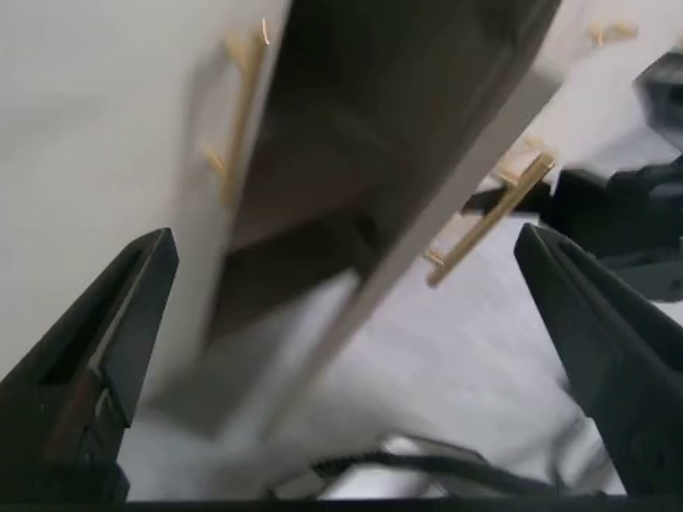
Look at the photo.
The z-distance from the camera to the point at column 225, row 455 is 31 inches.
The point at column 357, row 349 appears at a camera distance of 40 inches.
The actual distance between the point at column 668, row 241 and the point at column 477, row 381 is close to 34 inches.
